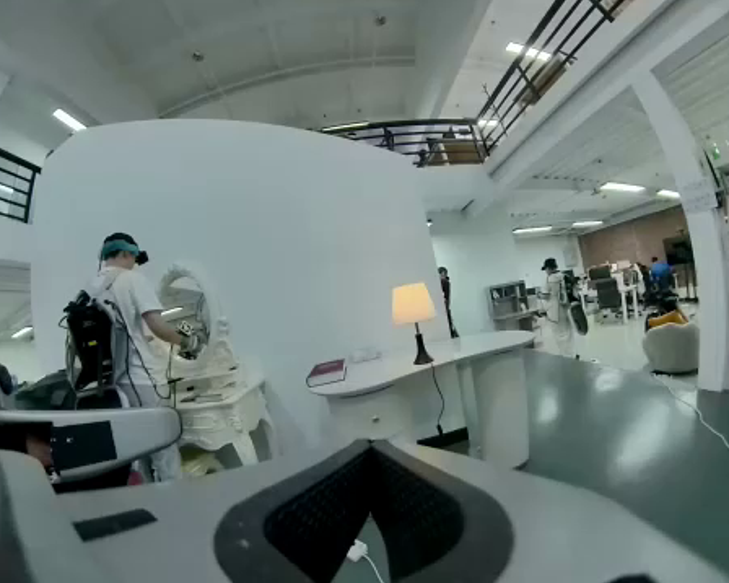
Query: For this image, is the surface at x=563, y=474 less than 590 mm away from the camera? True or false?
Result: false
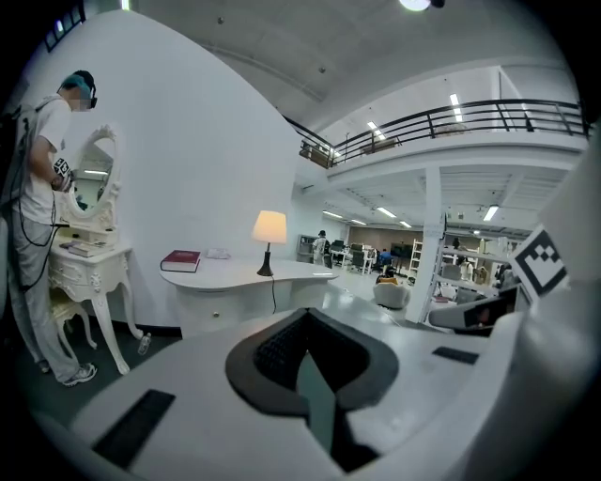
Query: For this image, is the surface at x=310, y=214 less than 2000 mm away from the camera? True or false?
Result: false
